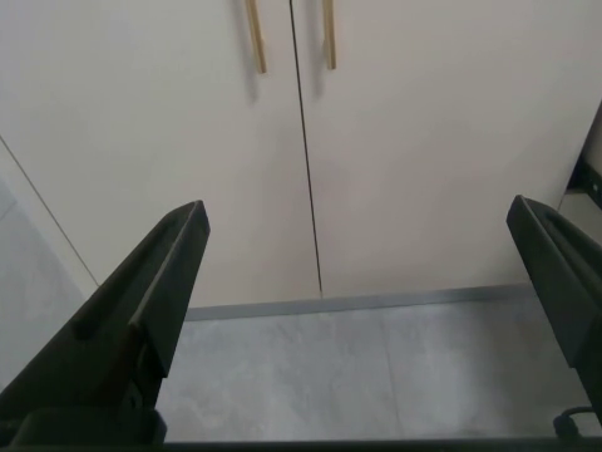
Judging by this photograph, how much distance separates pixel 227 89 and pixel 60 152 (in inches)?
9.52

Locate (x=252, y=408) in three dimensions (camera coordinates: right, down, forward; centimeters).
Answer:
(-8.7, 33.3, 75.3)

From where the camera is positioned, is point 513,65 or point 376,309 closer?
point 513,65

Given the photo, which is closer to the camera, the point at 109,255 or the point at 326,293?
the point at 109,255

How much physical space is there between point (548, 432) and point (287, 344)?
0.49 metres

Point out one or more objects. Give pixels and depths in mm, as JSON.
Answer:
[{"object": "cabinet doors", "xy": [433, 126], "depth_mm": 552}]

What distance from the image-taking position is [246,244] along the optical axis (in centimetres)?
68.6

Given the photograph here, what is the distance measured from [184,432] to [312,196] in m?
0.48

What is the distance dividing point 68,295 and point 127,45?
0.45 m

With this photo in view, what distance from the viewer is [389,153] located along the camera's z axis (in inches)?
22.80

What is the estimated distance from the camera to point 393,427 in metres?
0.70

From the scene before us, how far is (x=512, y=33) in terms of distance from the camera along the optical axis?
0.47 metres

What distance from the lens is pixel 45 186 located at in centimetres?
59.8

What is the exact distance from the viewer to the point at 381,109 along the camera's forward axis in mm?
535

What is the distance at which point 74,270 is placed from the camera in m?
0.71

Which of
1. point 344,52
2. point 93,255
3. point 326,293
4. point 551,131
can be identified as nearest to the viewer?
point 344,52

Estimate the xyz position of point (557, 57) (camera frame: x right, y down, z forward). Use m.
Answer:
(0.320, -0.211, 0.492)

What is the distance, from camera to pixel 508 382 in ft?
2.43
